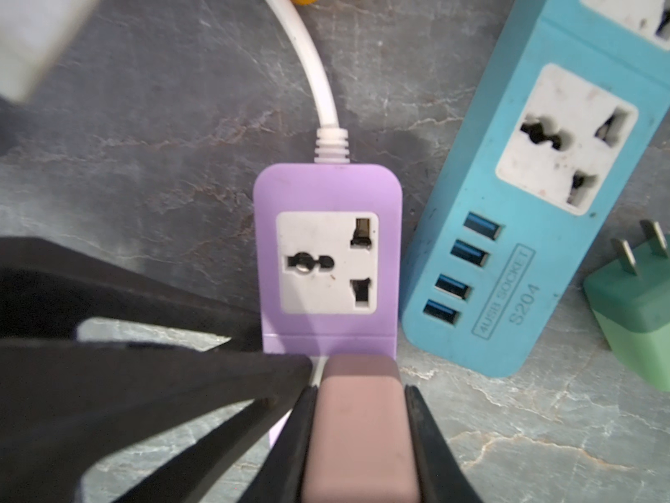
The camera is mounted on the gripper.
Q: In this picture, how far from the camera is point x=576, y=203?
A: The camera is 8.5 cm from point x=576, y=203.
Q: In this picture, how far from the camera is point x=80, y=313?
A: The camera is 8.1 cm from point x=80, y=313.
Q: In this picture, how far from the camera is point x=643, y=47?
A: The camera is 7.3 cm from point x=643, y=47.
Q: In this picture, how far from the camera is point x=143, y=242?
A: The camera is 13.3 cm from point x=143, y=242.
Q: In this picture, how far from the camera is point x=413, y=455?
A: The camera is 6.9 cm from point x=413, y=455.
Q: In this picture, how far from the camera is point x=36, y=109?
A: The camera is 12.4 cm from point x=36, y=109.
